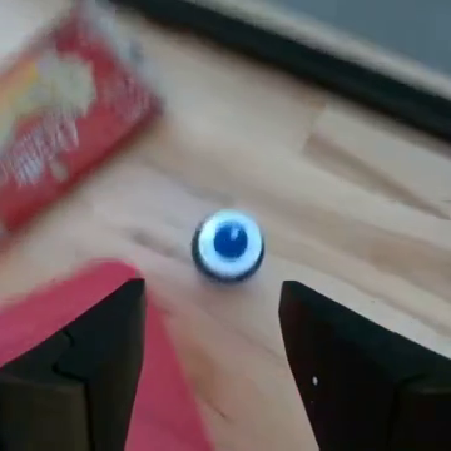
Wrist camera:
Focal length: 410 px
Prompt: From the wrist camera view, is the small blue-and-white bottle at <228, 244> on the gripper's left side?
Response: No.

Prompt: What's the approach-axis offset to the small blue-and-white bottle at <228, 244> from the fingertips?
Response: 6.3cm.

